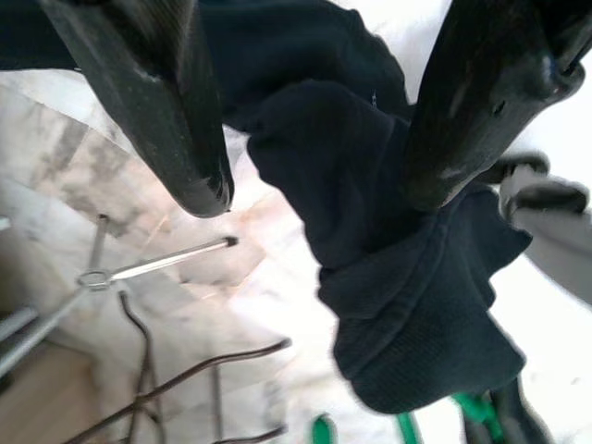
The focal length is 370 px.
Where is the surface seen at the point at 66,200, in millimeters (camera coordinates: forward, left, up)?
(1095, 702, 85)

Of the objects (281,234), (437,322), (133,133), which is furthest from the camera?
(281,234)

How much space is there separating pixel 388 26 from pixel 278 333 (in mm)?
842

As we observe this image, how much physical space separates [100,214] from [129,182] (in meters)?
0.16

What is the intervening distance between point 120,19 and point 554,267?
16.93 inches

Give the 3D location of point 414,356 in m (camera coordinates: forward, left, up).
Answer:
(0.112, -0.036, -0.040)

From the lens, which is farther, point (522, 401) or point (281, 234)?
point (281, 234)

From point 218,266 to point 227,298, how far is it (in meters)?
0.10

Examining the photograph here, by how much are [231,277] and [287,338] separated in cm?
24.9

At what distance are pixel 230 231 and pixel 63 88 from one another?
584 millimetres

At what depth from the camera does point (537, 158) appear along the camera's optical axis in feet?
2.38

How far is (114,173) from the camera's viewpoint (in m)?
1.02

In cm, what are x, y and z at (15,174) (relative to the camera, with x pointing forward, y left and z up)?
(110.9, 86.9, 16.6)

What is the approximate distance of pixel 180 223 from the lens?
1.02 metres

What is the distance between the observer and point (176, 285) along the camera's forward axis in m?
1.12

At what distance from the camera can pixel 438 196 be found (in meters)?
0.09

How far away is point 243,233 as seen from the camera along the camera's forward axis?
99.3 centimetres

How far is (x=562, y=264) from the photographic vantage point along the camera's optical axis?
1.166 ft

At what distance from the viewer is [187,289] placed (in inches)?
43.85

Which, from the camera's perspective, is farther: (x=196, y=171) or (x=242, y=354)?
(x=242, y=354)

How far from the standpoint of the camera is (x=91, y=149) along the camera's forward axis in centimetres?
100.7

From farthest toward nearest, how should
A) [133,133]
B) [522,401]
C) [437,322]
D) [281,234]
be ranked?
[281,234], [522,401], [437,322], [133,133]

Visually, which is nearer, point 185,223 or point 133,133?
point 133,133
